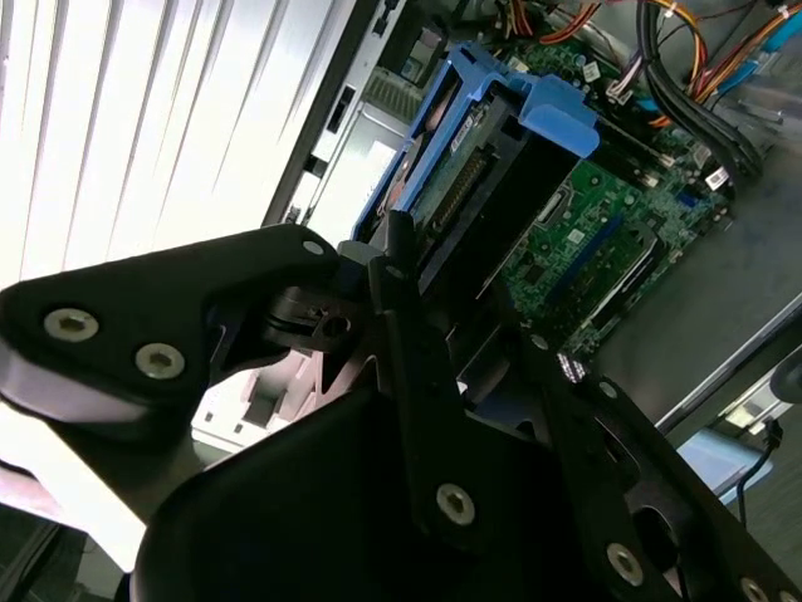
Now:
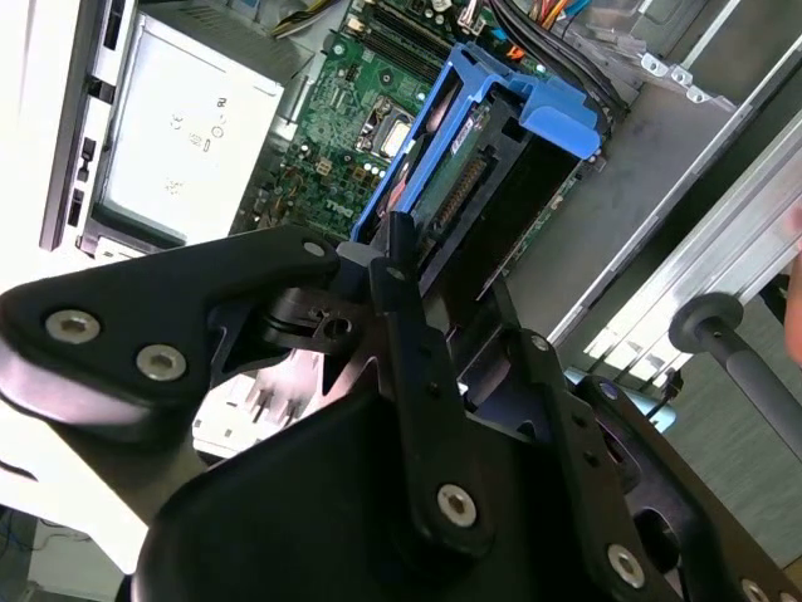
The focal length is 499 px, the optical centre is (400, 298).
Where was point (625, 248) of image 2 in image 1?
[778, 315]
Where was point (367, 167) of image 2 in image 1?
hidden
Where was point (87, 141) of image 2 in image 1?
[293, 209]
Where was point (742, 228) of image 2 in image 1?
out of view
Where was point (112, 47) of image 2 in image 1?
[334, 130]
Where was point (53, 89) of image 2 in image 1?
[276, 166]
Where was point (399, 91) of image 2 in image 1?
hidden
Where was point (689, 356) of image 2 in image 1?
[789, 405]
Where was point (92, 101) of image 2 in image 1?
[305, 175]
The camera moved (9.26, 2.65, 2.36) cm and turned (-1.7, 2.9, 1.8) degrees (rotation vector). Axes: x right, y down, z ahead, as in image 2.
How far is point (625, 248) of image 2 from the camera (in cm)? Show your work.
In image 1: (778, 315)
Lens distortion: small
With the camera's turn undone = (778, 315) rotated by (1.7, -2.9, -1.8) degrees = (740, 289)
Disparity in x = 740 − 625 = 115 px
Pixels from centre = 740 − 400 = 340 px
Depth = (focal length × move right − pixels from centre × move ahead) ÷ disparity = (499 × 9.26 − 340 × 2.36) ÷ 115 = (4620.74 − 802.4) ÷ 115 = 3818.34 ÷ 115 = 33.2 cm
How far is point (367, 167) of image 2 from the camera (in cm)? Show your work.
In image 1: hidden, so can't triangulate
Depth by eye ≈ 43.6 cm
